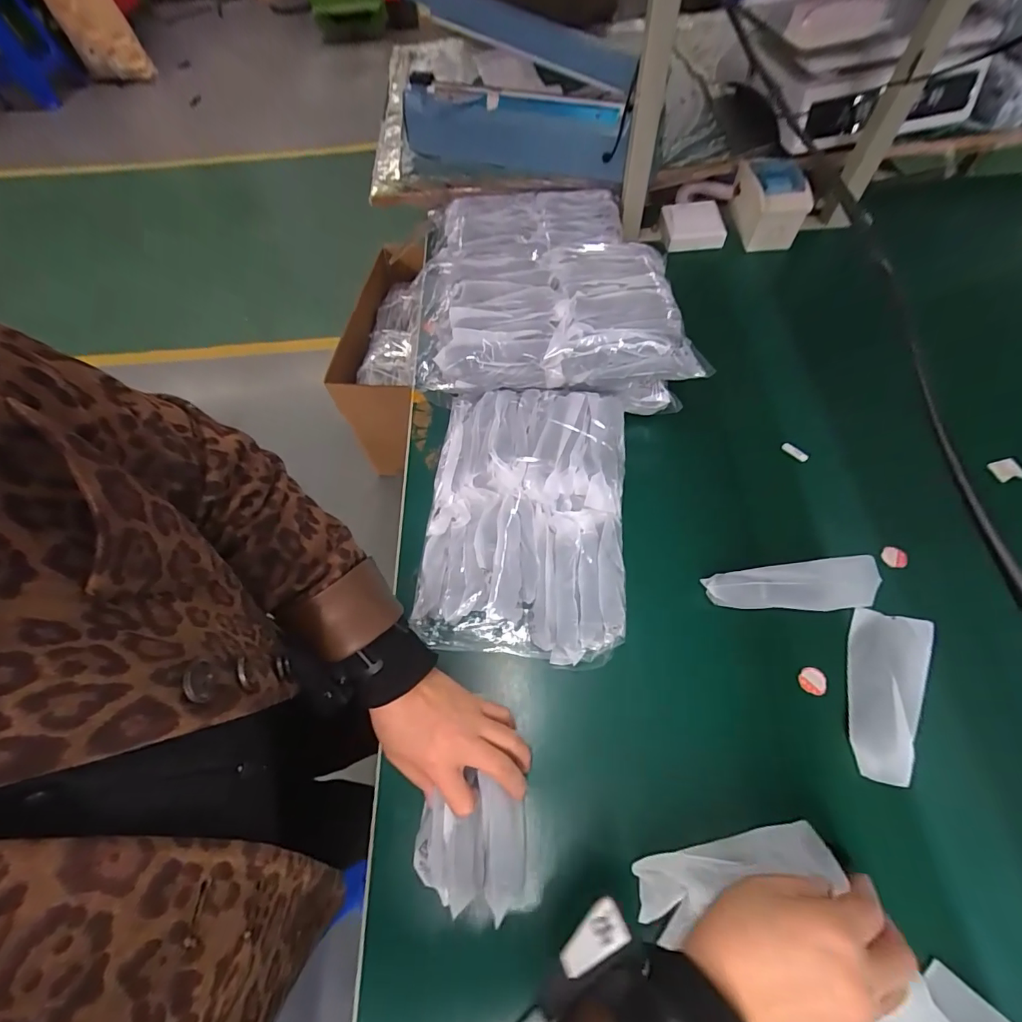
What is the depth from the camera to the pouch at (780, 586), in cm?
46.0
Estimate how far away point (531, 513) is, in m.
0.462
